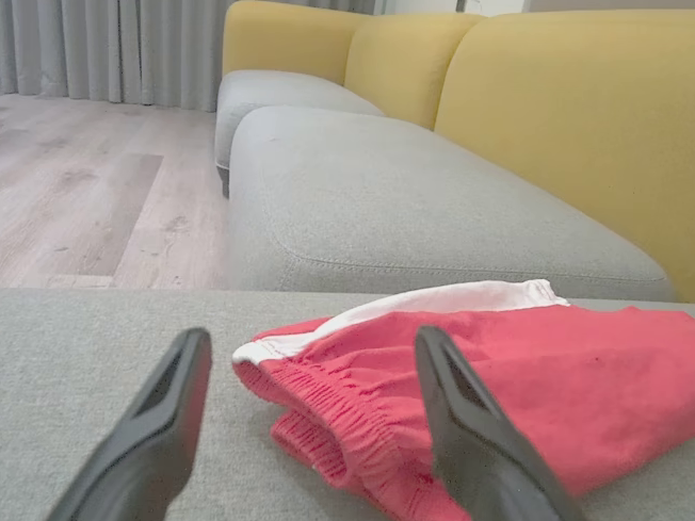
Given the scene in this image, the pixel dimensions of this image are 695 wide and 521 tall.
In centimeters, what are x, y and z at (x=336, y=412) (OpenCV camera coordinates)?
(-0.4, 5.6, 18.8)

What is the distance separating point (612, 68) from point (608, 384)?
86.5cm

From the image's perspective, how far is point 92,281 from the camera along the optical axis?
111.5cm

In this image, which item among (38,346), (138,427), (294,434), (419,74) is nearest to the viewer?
(138,427)

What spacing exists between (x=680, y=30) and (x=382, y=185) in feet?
1.740

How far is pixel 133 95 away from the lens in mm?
3348

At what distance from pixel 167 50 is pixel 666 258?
327.2 centimetres

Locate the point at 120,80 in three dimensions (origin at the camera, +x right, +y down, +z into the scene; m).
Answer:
(-1.447, -1.151, 3.305)

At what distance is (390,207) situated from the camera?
0.687m

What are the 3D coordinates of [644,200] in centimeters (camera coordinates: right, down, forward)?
(45.0, -9.0, 82.9)

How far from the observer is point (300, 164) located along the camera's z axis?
0.863 meters

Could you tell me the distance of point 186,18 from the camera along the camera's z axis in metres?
3.271

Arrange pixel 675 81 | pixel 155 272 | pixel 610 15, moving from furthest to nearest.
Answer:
pixel 155 272 → pixel 610 15 → pixel 675 81

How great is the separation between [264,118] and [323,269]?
0.818 m

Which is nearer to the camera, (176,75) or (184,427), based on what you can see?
(184,427)

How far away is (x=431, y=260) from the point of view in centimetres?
60.8

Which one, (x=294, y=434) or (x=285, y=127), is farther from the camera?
(x=285, y=127)

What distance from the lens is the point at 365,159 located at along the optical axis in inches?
35.39

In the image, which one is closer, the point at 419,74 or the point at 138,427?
the point at 138,427

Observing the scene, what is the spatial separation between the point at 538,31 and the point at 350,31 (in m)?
1.626

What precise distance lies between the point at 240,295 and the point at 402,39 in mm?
1778

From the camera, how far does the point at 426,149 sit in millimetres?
1102

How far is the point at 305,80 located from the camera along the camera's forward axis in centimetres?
231.7
